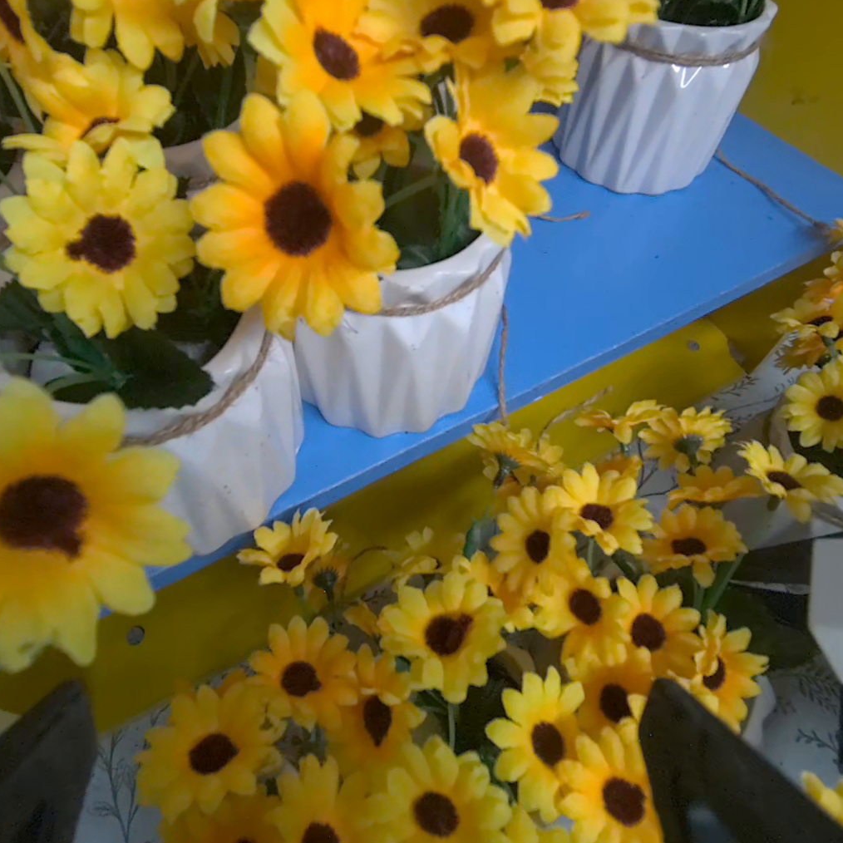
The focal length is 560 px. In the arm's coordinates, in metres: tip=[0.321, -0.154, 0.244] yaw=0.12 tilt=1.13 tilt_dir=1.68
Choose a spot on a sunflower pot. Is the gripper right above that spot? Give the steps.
Sunflower pot: at (389, 374)
Going straight down, the gripper lands at: (363, 767)
Error right in the picture ≈ 0.009 m
Error up in the picture ≈ 0.104 m
Picture right, in the arm's axes = (cos(yaw), sin(yaw)) = (cos(0.12), sin(0.12)) = (0.993, 0.120)
Picture up, in the arm's axes = (-sin(yaw), cos(yaw)) = (-0.120, 0.993)
Move = error right × picture right + error up × picture up = 0.009 × (0.993, 0.120) + 0.104 × (-0.120, 0.993) = (-0.004, 0.104) m
New position = tip + move = (0.321, -0.154) + (-0.004, 0.104) = (0.317, -0.050) m
Distance to move = √((-0.004)² + 0.104²) = 0.104 m
Lined up (within 0.02 m)? 0.104 ≥ 0.02, so no
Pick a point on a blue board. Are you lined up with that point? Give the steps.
Blue board: at (616, 277)
Going straight down, the gripper lands at: (363, 767)
Error right in the picture ≈ 0.128 m
Error up in the picture ≈ 0.196 m
Picture right, in the arm's axes = (cos(yaw), sin(yaw)) = (cos(0.12), sin(0.12)) = (0.993, 0.120)
Picture up, in the arm's axes = (-sin(yaw), cos(yaw)) = (-0.120, 0.993)
Move = error right × picture right + error up × picture up = 0.128 × (0.993, 0.120) + 0.196 × (-0.120, 0.993) = (0.104, 0.210) m
New position = tip + move = (0.321, -0.154) + (0.104, 0.210) = (0.425, 0.056) m
Distance to move = √(0.104² + 0.210²) = 0.234 m
Lined up (within 0.02 m)? 0.234 ≥ 0.02, so no
